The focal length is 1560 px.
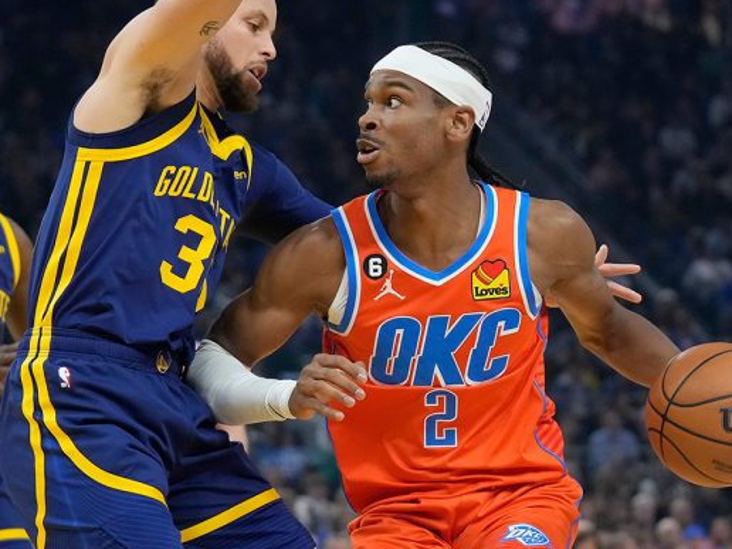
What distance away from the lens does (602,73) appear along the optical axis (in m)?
22.0

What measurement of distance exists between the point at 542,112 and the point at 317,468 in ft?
33.9

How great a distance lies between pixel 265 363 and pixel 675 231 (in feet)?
23.2

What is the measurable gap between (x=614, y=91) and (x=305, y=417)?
18.2 meters

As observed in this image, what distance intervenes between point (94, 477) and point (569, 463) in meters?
9.62

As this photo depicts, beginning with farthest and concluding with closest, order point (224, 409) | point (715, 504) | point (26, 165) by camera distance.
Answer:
point (26, 165) > point (715, 504) > point (224, 409)

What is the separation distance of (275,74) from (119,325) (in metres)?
17.3

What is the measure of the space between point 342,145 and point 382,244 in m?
15.0

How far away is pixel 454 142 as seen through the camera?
4621 mm

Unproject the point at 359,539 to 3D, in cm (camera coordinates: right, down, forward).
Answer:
(-2, 74, 439)

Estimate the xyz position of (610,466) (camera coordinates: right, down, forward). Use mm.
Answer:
(2015, 1577, 12951)

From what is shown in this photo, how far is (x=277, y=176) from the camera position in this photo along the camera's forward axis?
15.2ft

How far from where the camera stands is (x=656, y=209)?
19676 mm

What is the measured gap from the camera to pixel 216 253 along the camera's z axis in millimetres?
4150

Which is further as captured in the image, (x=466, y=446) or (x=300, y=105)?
(x=300, y=105)

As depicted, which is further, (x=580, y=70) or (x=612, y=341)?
(x=580, y=70)

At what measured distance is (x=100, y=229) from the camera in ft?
12.8

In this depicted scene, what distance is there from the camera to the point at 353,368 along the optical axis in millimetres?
3801

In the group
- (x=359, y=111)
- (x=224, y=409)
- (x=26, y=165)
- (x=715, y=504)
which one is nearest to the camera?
(x=224, y=409)

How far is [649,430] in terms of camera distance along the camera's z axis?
4718mm

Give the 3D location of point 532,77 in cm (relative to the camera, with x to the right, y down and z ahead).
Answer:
(237, -281, 2230)

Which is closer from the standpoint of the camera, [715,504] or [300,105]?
[715,504]

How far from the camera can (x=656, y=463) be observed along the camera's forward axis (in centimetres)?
1340
